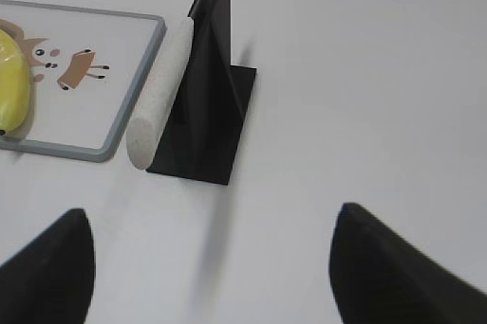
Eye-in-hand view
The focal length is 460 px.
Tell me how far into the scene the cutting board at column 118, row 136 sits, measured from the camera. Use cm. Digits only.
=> 45.2
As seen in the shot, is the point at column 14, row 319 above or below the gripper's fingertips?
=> below
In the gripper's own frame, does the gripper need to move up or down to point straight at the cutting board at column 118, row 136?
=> down
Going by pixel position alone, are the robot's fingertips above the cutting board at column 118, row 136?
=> no
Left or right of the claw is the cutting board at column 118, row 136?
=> left
